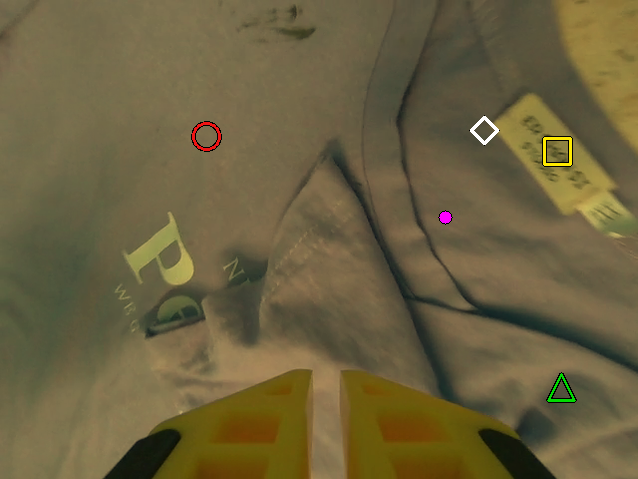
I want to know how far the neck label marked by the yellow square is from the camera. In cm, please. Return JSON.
{"value_cm": 13}
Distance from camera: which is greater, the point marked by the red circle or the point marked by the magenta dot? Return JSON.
{"value": "point marked by the red circle"}
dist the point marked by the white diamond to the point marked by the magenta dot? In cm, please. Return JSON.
{"value_cm": 3}
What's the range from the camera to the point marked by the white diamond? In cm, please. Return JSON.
{"value_cm": 14}
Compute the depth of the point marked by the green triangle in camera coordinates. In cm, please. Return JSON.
{"value_cm": 14}
